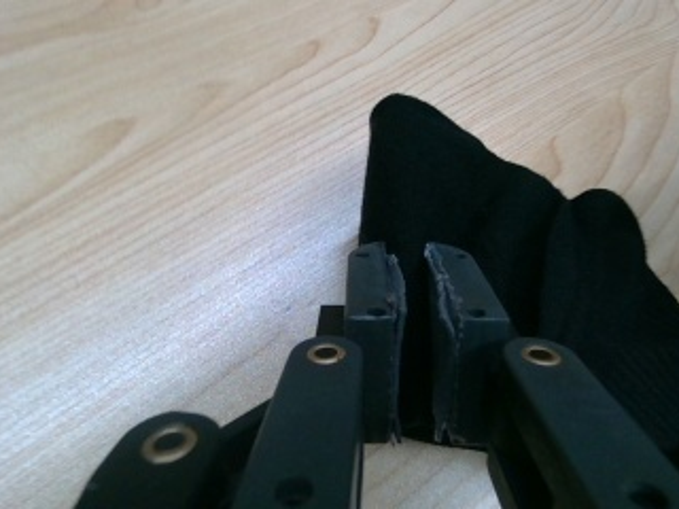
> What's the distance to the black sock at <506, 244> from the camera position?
Around 118 millimeters.
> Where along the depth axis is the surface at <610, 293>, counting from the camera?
Its depth is about 128 millimeters.
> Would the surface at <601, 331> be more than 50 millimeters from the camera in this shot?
Yes.
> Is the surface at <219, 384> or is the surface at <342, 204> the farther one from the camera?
The surface at <342, 204> lies farther out.
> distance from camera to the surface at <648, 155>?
I'd estimate 189 millimeters.
